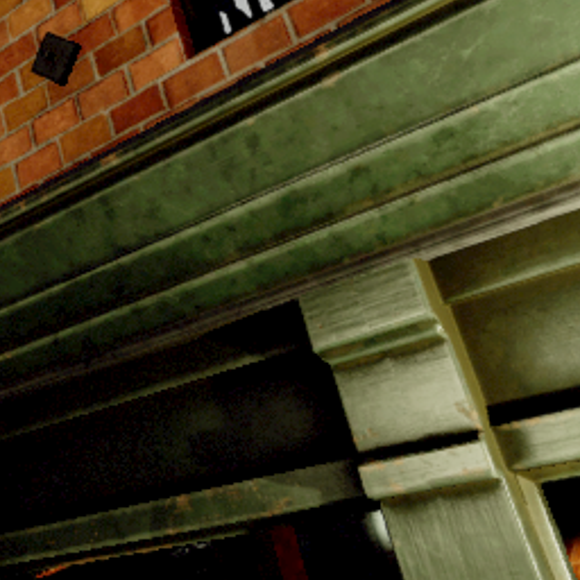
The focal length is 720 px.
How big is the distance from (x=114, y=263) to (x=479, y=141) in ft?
2.58

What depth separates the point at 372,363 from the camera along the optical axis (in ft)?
5.03

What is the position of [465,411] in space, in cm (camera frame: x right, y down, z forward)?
(31, 22, 146)

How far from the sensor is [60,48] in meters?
1.96

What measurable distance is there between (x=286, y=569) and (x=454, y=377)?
6368mm

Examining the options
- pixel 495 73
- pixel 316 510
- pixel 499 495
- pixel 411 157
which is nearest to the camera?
pixel 495 73

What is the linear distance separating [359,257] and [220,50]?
0.69 metres

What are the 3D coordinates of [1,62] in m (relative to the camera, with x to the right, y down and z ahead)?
(-0.90, -0.71, 2.09)

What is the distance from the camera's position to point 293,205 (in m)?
1.43

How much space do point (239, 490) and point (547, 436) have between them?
660mm

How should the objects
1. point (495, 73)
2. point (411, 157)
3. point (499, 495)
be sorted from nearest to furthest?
point (495, 73), point (411, 157), point (499, 495)

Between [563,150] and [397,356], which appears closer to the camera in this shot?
[563,150]

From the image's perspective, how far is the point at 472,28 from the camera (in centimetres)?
122

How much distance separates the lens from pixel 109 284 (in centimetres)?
161

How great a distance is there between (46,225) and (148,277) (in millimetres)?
258

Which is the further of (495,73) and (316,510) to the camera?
(316,510)

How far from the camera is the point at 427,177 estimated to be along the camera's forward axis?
1367 millimetres

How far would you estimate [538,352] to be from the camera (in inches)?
59.5

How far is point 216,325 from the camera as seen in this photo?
5.27 feet

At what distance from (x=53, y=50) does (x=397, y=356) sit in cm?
129

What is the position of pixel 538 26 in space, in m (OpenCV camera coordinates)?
(0.38, -0.42, 1.20)

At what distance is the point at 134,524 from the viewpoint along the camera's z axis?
1820mm
